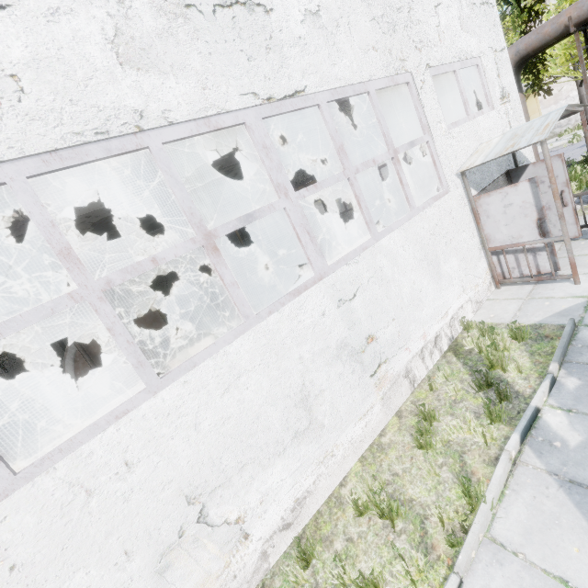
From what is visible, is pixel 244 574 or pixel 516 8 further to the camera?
pixel 516 8

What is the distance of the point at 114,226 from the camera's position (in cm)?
1401

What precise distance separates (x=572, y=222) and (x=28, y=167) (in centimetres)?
1061

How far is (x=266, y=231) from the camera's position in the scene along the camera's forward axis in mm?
28656

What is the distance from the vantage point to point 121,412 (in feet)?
9.62

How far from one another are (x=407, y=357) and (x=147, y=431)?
13.9 feet

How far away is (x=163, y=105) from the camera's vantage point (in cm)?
326

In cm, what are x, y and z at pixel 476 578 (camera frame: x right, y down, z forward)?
(169, 263, 272)

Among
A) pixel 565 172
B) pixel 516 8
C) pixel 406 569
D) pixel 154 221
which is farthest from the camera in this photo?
pixel 154 221

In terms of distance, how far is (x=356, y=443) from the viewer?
14.9 feet

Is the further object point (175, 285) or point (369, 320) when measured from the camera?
point (175, 285)

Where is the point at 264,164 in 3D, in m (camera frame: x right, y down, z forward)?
(-0.40, -1.75, 3.99)

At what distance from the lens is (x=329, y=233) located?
49.4 feet

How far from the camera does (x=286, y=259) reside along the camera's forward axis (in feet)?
53.8

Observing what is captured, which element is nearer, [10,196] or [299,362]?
[299,362]

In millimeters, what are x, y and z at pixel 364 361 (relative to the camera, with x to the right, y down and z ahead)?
(1129, 1085, 4723)

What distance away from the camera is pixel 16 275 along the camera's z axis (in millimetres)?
13977

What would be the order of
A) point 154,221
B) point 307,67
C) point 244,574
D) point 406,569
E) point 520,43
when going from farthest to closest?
point 154,221, point 520,43, point 307,67, point 244,574, point 406,569

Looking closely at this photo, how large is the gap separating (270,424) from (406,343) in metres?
2.91

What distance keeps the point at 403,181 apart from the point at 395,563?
565cm

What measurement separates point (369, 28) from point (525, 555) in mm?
7594

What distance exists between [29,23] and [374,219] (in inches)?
526

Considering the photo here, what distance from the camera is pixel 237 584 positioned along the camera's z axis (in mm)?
3439
